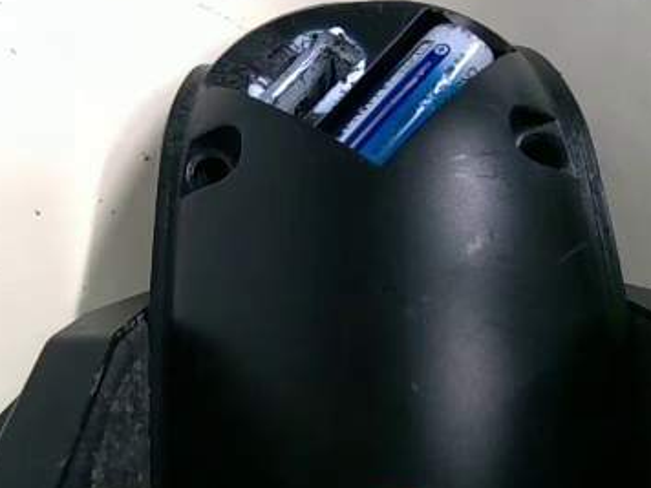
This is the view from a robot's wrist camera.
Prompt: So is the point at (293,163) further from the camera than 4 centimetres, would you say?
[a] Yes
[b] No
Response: [a] Yes

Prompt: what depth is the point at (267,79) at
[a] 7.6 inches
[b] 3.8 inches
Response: [b] 3.8 inches

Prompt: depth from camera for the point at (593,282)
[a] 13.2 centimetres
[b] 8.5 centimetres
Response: [b] 8.5 centimetres

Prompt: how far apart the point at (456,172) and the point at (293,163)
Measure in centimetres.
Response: 2.0 centimetres

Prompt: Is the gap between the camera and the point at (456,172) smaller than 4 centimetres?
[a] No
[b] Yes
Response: [a] No

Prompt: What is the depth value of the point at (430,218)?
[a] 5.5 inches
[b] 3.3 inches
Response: [b] 3.3 inches

